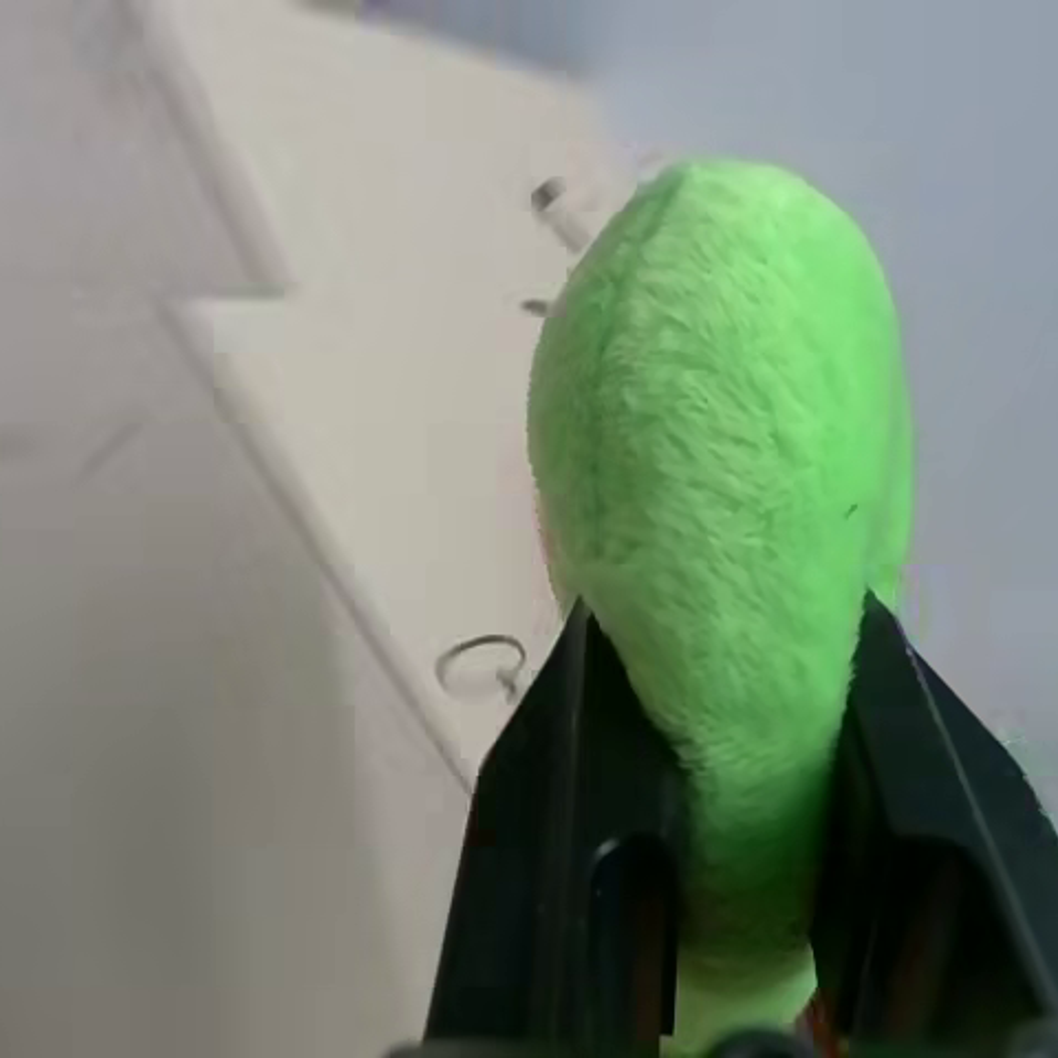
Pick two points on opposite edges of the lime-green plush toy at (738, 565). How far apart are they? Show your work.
Real span: about 7.0 cm
Opposite edges: (680, 167), (803, 1006)
Apparent span = sqrt((803 - 680)^2 + (1006 - 167)^2) = 848 px
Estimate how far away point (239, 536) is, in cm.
21.4
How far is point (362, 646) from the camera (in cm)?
22.7
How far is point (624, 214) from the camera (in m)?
0.067
